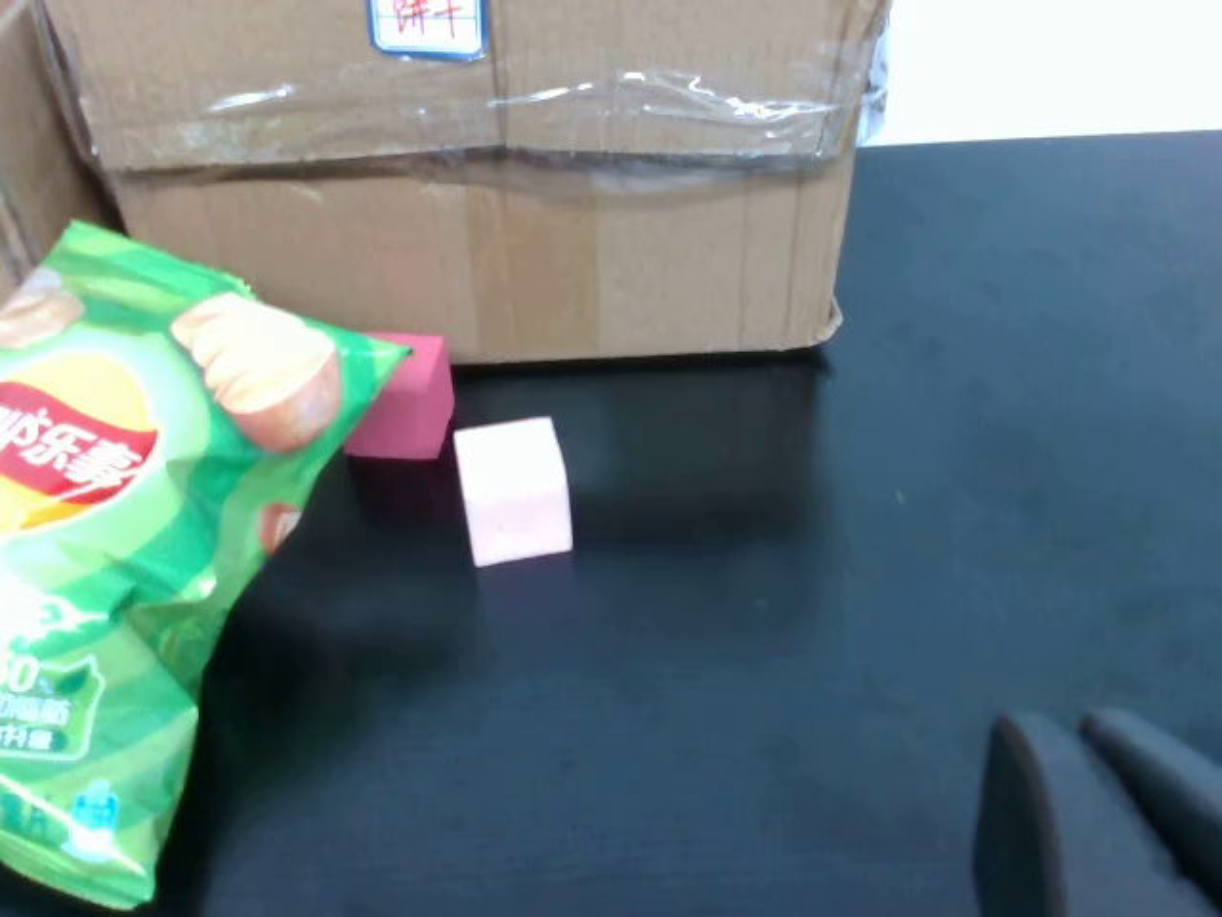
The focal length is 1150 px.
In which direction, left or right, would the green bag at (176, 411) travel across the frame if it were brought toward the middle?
right

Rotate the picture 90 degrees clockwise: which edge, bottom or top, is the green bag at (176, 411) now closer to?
top

